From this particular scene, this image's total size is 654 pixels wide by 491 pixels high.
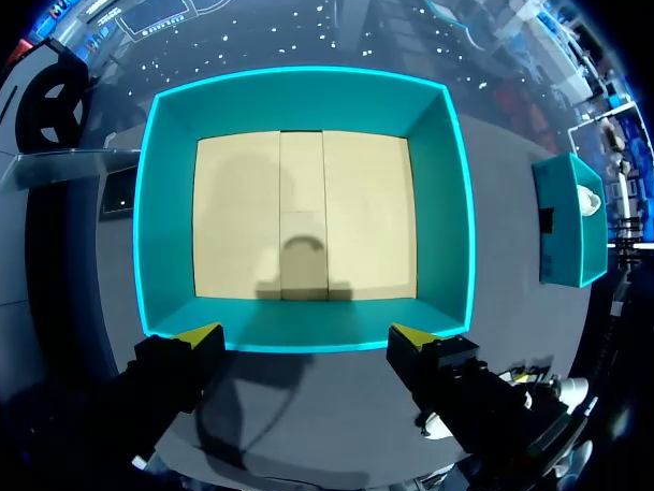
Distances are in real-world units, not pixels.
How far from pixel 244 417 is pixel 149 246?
35.9 cm

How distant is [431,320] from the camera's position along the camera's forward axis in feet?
0.792

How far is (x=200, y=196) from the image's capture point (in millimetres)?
315

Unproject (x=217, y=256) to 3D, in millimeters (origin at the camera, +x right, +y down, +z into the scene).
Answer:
(-167, 16, 319)

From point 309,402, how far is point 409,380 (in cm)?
34.7

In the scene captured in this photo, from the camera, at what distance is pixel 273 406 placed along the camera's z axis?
331mm

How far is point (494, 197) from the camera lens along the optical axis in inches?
14.24

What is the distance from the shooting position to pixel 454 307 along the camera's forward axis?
0.237 m

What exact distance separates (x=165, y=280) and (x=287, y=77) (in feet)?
0.944

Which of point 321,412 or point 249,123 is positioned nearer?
point 249,123

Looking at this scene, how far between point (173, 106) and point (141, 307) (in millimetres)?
257

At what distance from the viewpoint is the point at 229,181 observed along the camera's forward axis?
31.8cm

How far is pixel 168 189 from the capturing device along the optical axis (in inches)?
9.46

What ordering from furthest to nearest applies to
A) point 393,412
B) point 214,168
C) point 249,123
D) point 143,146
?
point 393,412 → point 214,168 → point 249,123 → point 143,146

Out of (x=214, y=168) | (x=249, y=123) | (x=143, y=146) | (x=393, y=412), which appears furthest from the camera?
(x=393, y=412)

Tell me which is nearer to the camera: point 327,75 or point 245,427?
point 327,75

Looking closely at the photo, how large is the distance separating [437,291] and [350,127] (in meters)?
0.272

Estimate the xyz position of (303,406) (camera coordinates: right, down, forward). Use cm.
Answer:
(-3.9, 29.2, 33.6)

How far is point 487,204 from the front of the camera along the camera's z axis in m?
0.360

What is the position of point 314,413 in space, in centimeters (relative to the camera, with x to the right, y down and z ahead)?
(-2.0, 31.0, 33.7)

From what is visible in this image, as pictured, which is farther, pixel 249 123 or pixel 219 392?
pixel 219 392

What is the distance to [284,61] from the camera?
325mm

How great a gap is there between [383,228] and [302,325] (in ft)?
0.614
